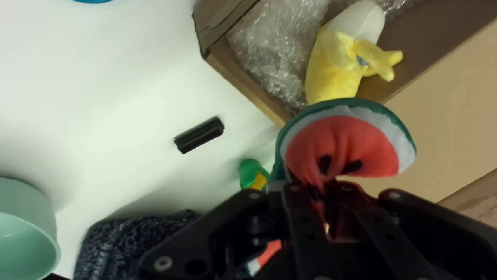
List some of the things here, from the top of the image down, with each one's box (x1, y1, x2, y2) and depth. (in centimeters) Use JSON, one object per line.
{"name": "cardboard box", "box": [193, 0, 497, 126], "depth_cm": 29.2}
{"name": "clear bubble wrap", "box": [227, 0, 420, 113], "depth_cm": 26.1}
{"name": "yellow banana plush toy", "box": [305, 0, 403, 105], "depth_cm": 25.0}
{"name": "cardboard box", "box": [348, 21, 497, 202], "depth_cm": 30.0}
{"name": "black plastic clip", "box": [174, 117, 224, 154], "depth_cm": 37.6}
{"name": "green and yellow toy", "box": [239, 159, 269, 191], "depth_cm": 41.9}
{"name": "light green cup", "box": [0, 177, 60, 280], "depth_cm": 39.8}
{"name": "dark patterned cloth", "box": [74, 210, 199, 280], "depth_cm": 43.0}

